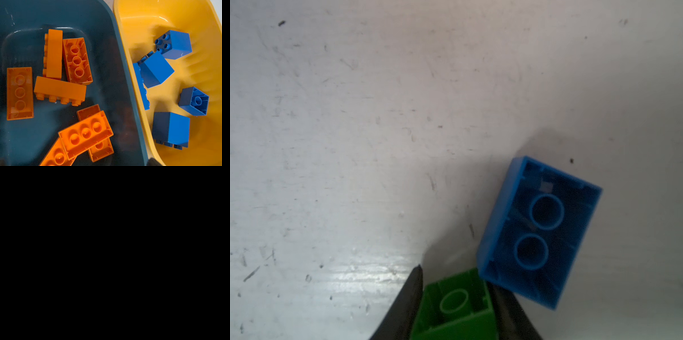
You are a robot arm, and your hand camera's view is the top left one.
What is the depth value of the spot at pixel (32, 163) (centimetres)? A rough figure will do. Leave out the unit.
=> 17
Depth order question: does the spot at pixel (65, 69) come after the teal tub @ (25, 7) going away from the camera?
=> Yes
does the camera sit more than 7 centimeters from the spot at pixel (33, 108)
=> Yes
Estimate the distance between the camera and the spot at pixel (22, 15). Use centimetres. A rough figure will do. Leave out the unit.
=> 17
how far apart the spot at pixel (121, 143) and the teal tub @ (25, 7)
Use centimetres. A rough figure will do. Leave out the unit.
=> 20
